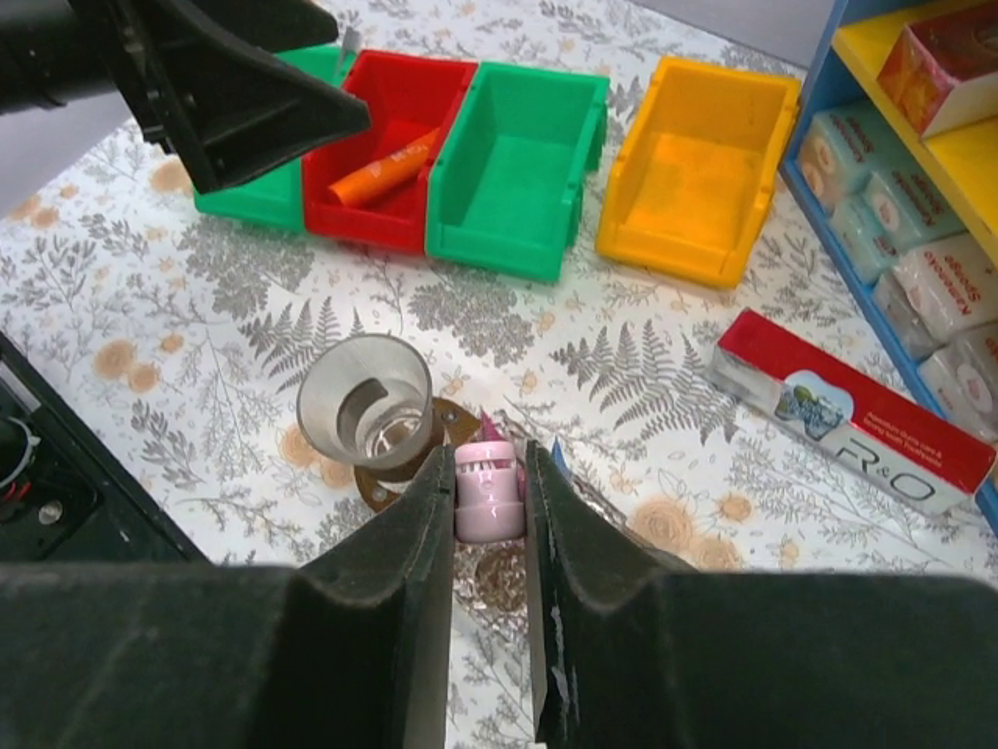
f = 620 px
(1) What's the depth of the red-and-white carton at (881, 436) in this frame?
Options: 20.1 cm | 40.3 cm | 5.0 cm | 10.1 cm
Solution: 40.3 cm
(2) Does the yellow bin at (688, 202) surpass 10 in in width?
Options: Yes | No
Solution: No
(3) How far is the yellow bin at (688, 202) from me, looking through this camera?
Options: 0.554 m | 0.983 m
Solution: 0.554 m
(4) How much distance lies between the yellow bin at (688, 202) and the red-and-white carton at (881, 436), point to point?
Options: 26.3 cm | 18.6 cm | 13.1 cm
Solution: 26.3 cm
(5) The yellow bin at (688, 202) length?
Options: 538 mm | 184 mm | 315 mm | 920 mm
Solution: 184 mm
